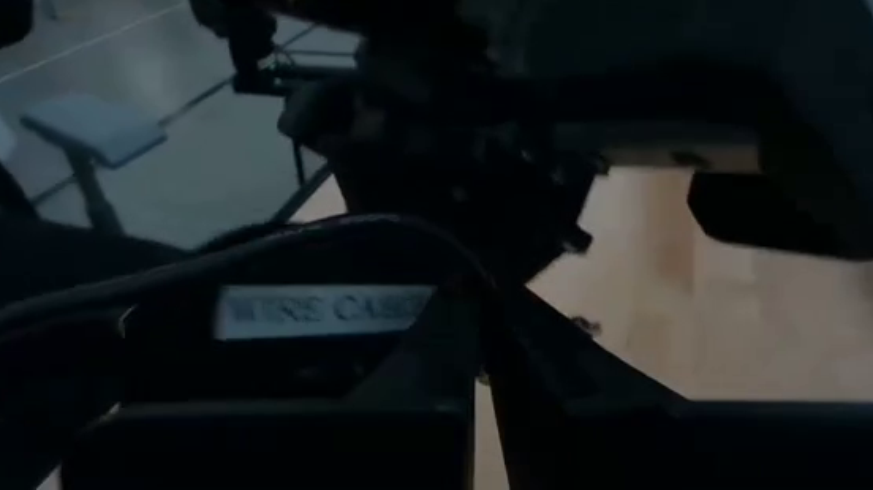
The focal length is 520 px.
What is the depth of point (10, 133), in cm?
241.3
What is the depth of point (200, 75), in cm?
291.7
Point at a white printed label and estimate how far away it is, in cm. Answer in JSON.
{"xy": [326, 310], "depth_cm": 11.6}
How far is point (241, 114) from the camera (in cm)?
249.1
